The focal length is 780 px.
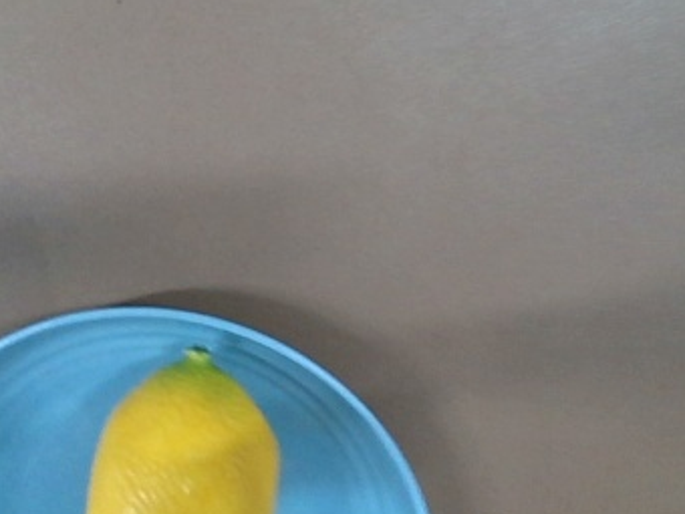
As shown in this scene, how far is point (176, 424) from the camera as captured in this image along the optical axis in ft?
0.75

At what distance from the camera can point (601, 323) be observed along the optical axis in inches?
10.93

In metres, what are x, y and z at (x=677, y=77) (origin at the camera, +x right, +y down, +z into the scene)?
(0.110, -0.059, 0.263)

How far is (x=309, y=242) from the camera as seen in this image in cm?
27.0

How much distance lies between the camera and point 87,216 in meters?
0.27

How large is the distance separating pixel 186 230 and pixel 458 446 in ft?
0.41

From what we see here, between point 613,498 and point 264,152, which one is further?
point 613,498

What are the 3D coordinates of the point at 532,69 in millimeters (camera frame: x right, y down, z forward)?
(62, -62, 261)

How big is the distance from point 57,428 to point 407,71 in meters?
0.17

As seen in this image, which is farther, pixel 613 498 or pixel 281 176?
pixel 613 498

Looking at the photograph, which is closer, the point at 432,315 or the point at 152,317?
the point at 152,317

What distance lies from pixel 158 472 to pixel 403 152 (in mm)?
130

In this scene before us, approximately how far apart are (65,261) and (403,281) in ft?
0.39

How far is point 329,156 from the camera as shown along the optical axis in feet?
0.87

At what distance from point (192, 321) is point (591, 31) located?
0.16 m

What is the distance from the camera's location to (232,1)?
0.837ft

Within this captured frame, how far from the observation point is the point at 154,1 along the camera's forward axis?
25.4 cm

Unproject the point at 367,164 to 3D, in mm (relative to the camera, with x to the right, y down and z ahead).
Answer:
(8, -31, 266)

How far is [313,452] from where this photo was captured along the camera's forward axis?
27.3cm

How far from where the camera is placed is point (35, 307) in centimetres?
27.2

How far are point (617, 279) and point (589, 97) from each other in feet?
0.21
